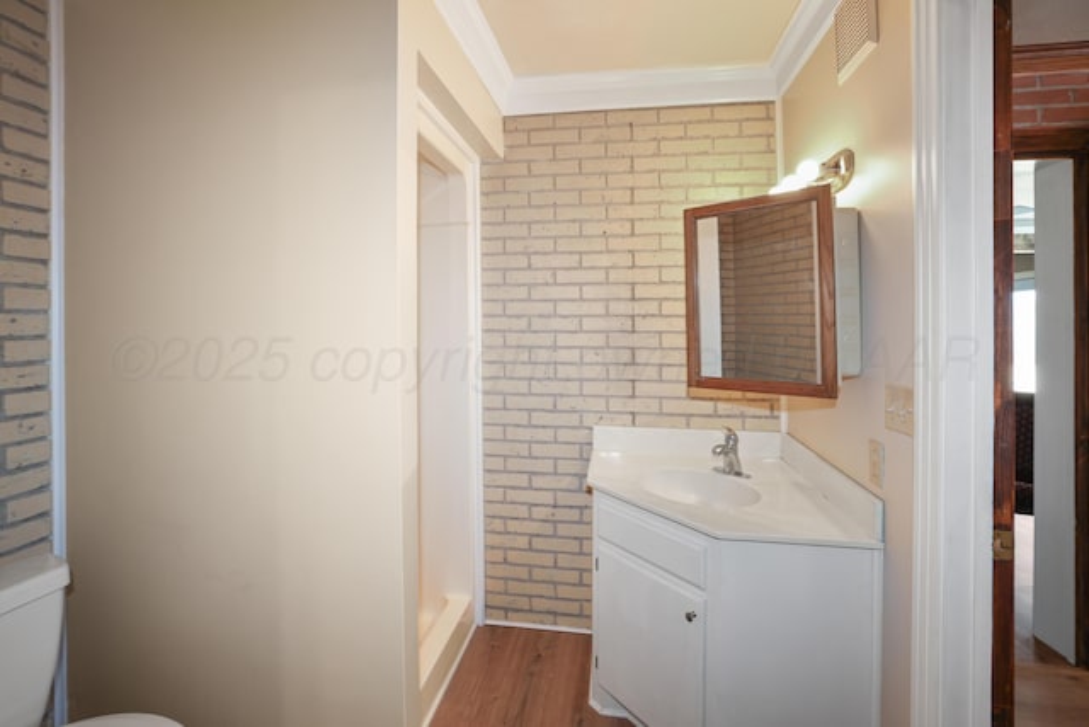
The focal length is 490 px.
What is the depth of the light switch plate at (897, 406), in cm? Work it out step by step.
Edges: (899, 384), (899, 433)
Actual size ≈ 13.3 cm
Size in the image = 433 − 384 = 49 px
Depth = focal length × actual size / size in the image = 490 × 13.3 / 49 = 133.0 cm
